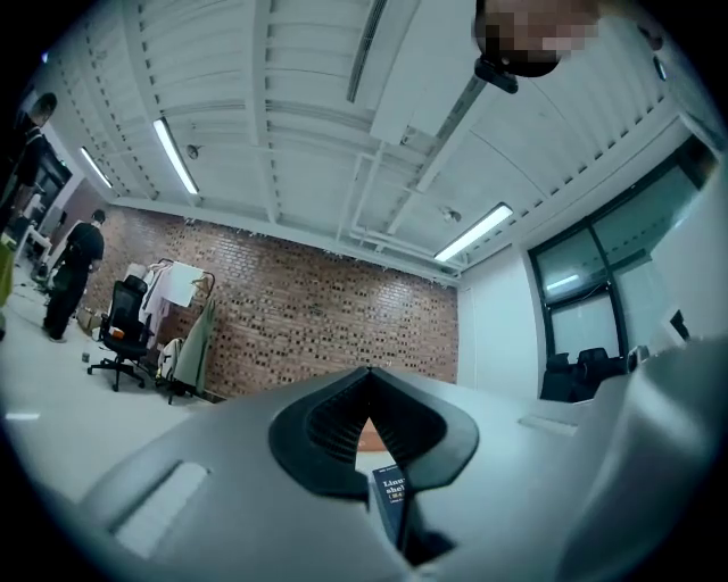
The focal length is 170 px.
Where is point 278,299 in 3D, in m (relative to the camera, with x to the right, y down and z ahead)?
(-1.139, 0.160, 2.081)

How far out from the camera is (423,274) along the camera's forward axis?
9.141ft

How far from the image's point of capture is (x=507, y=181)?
1371 mm

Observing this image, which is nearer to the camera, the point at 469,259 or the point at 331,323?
the point at 331,323

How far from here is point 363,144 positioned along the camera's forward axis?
1.414 m

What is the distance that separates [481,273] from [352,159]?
2462 millimetres

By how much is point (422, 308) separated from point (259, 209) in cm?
305.9

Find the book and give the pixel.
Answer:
(389,501)

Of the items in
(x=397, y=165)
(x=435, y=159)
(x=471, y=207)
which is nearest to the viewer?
(x=435, y=159)

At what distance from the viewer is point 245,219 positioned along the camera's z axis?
7.433 ft

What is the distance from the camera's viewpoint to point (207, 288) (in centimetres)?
153.7

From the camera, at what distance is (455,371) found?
2.426 meters

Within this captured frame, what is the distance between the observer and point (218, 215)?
84.80 inches

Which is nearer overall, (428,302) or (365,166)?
(365,166)

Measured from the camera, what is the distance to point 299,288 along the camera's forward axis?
221.0cm

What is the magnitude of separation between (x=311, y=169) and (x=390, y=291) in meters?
1.959

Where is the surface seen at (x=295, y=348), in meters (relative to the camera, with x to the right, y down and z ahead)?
(-0.867, 0.752, 1.950)

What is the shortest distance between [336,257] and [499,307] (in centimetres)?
245.1
